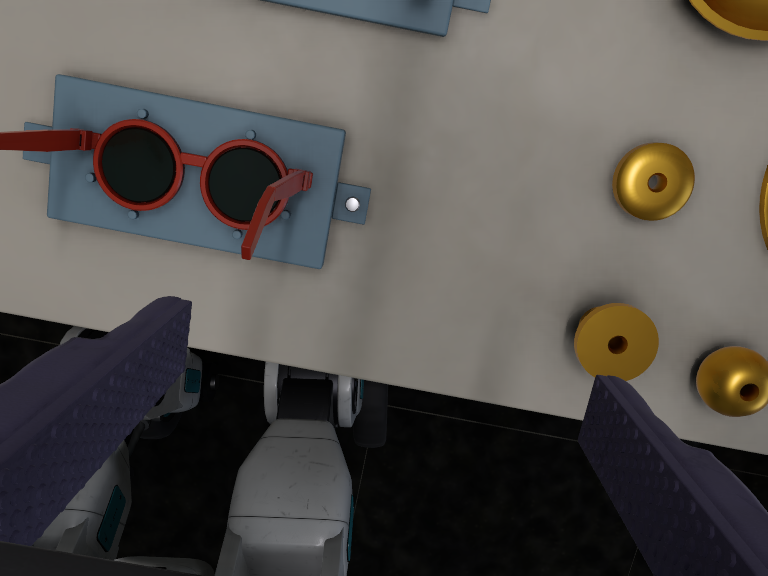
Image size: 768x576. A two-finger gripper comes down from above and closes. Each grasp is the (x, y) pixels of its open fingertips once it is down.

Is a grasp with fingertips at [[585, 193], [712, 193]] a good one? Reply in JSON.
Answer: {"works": true}

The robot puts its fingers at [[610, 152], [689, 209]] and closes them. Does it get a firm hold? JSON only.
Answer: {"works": true}

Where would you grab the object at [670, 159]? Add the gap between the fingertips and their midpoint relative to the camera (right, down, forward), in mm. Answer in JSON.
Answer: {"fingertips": [[633, 234], [667, 125]], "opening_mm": 70, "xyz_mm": [168, -68, 409]}

